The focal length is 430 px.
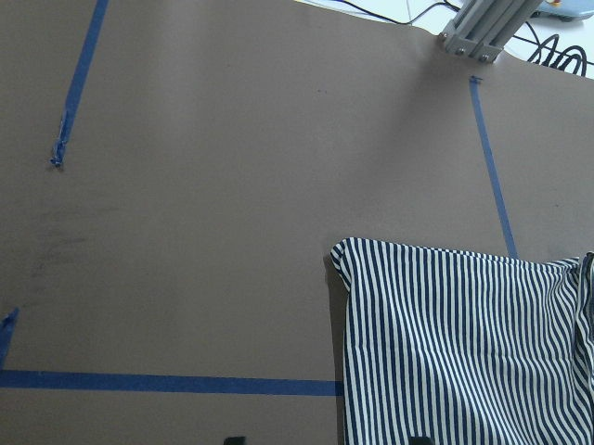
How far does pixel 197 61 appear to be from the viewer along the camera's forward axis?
399 millimetres

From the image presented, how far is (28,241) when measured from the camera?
0.291m

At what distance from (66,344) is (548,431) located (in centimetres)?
35.5

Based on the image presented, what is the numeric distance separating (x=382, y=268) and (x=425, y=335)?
0.061 meters

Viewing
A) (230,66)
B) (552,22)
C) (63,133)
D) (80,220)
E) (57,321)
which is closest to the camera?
(57,321)

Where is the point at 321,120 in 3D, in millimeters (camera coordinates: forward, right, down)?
(409, 23, -100)

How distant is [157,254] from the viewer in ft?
1.021

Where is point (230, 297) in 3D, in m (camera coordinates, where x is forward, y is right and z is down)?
(0.313, -0.048, 0.052)

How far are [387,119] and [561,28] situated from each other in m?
0.600

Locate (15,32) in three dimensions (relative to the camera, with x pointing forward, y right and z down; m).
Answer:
(0.359, -0.236, -0.161)

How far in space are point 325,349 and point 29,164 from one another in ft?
0.836

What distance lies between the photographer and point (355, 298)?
32.8 centimetres

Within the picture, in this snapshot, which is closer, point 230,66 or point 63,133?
point 63,133

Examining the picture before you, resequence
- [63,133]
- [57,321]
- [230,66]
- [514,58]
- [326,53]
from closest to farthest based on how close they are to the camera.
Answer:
1. [57,321]
2. [63,133]
3. [230,66]
4. [326,53]
5. [514,58]

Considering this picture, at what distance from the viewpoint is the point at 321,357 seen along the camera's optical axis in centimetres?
31.1

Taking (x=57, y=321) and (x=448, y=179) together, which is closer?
(x=57, y=321)

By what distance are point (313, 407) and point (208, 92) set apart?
0.276 m

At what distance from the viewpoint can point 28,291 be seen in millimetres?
278

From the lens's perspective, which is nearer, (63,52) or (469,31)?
(63,52)

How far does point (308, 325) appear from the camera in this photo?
31.9 centimetres

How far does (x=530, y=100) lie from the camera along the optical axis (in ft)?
1.683

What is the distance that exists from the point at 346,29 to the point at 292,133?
168 mm

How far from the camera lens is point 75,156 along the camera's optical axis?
0.326 m
